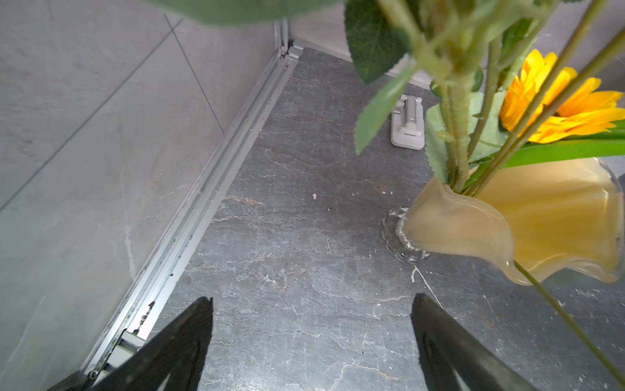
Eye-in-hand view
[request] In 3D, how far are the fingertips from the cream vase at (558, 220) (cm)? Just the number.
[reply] 23.9
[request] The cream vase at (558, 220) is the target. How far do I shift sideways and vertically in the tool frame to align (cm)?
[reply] right: 21.7; down: 2.4
